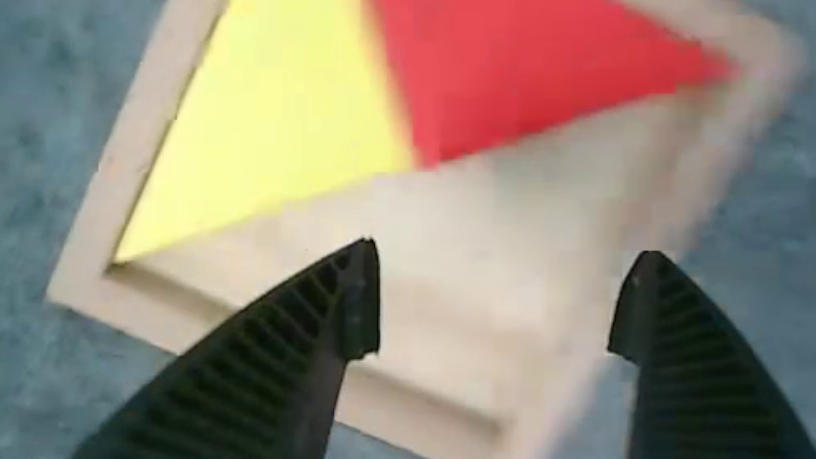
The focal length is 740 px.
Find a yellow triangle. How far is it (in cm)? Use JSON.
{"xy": [287, 117], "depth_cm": 16.3}
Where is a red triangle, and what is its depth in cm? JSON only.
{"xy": [505, 48], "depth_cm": 15.9}
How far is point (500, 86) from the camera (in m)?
0.160
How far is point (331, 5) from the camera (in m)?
0.158
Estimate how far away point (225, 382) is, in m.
0.092
